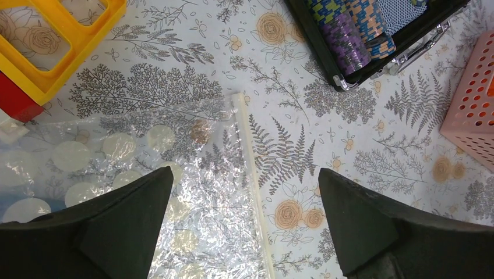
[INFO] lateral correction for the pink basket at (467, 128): Right.
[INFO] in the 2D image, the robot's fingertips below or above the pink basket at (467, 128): Below.
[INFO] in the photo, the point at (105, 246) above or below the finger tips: Below.
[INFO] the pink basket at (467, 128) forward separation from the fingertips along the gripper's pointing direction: 17.1 centimetres.
